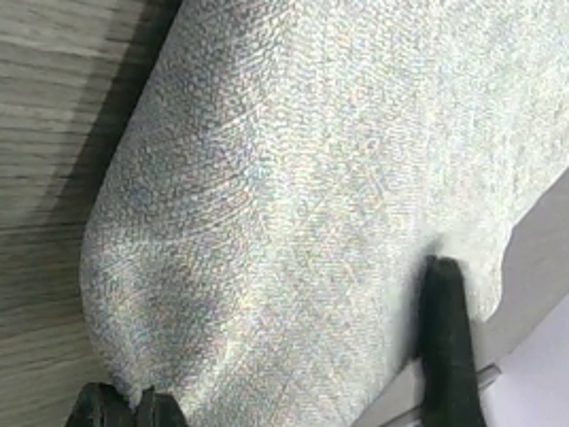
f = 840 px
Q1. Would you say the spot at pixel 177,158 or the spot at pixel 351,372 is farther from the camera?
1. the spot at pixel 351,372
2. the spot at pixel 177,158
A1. 1

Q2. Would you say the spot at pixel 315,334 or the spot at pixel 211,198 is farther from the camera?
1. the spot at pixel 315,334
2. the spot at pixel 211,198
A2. 1

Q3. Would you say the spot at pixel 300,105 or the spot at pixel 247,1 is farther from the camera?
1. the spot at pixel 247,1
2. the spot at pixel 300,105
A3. 2

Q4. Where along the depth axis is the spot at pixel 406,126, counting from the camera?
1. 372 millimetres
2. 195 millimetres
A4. 2

